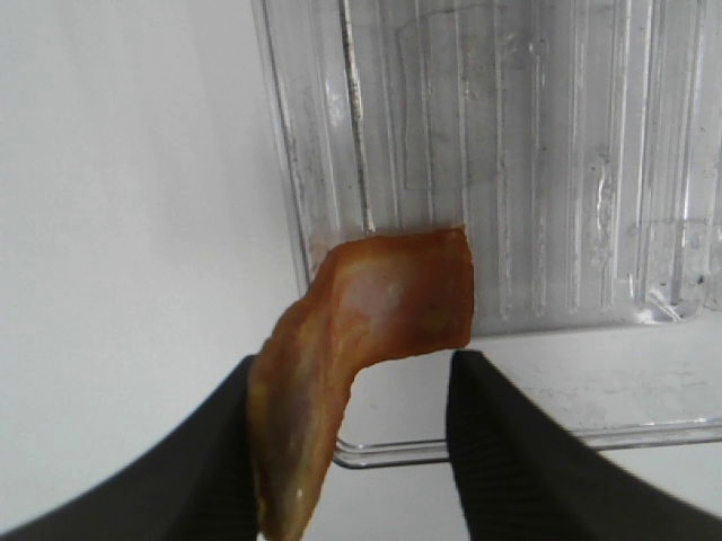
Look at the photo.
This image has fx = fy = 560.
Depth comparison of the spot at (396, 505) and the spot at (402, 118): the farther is the spot at (396, 505).
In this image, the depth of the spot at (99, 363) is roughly 0.197 meters.
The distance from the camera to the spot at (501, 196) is 0.176 meters.
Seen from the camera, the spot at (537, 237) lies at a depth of 0.181 meters.
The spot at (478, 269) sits 0.184 meters from the camera.
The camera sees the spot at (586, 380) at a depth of 0.199 meters.
